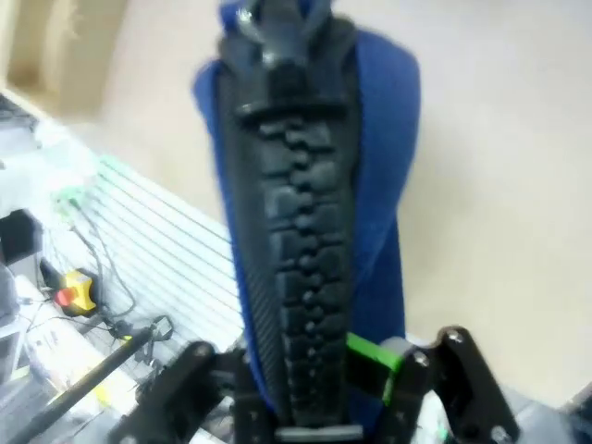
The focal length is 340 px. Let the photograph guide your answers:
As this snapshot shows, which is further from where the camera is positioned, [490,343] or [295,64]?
[490,343]

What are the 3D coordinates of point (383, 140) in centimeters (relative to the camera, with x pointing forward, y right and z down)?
(8.3, 2.3, -2.3)

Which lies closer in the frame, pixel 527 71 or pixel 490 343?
pixel 527 71

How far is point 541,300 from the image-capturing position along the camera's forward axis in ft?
0.896

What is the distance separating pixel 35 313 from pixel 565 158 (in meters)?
1.094

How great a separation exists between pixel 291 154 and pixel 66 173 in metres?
0.702

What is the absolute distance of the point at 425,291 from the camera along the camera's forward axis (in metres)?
0.312

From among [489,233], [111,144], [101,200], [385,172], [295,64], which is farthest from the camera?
[101,200]

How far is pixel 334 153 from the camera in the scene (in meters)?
0.067

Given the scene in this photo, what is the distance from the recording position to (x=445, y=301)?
12.15 inches

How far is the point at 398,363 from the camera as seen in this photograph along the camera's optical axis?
3.87 inches

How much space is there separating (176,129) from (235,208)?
31.2 cm

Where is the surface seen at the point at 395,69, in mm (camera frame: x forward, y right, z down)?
(79, 26, -42)

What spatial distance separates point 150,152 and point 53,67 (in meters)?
0.245

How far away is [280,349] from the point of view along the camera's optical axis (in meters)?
0.078

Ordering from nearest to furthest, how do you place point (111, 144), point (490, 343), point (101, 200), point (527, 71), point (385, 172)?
point (385, 172), point (527, 71), point (490, 343), point (111, 144), point (101, 200)

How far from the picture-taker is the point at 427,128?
0.864 ft

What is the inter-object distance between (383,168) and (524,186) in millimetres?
245

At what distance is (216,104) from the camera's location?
0.071 meters

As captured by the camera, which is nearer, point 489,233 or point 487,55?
point 487,55

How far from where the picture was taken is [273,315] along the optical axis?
0.248 feet

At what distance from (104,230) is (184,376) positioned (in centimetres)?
66.7

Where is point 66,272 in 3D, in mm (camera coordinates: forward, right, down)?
(750, -628, 119)
